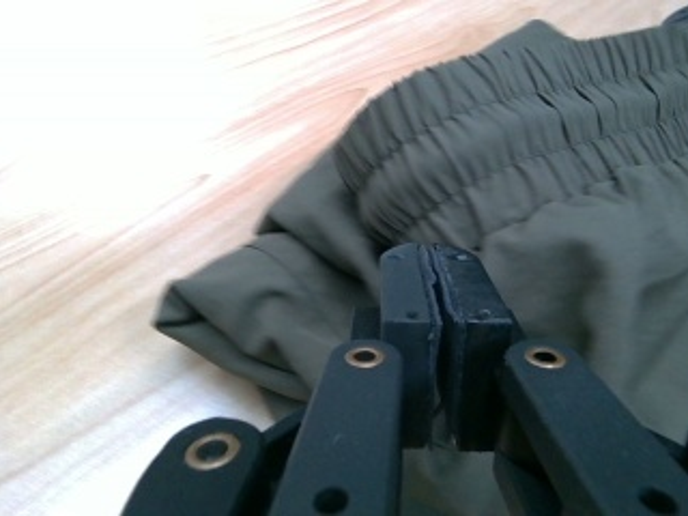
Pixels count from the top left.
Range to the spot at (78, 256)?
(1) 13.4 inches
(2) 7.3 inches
(2) 7.3 inches
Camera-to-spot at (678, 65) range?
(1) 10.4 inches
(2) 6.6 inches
(2) 6.6 inches
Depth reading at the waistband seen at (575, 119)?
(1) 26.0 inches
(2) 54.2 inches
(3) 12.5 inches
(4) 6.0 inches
(4) 6.0 inches
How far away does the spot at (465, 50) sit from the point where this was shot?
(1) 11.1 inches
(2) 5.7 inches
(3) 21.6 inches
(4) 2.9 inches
(1) 11.1 inches
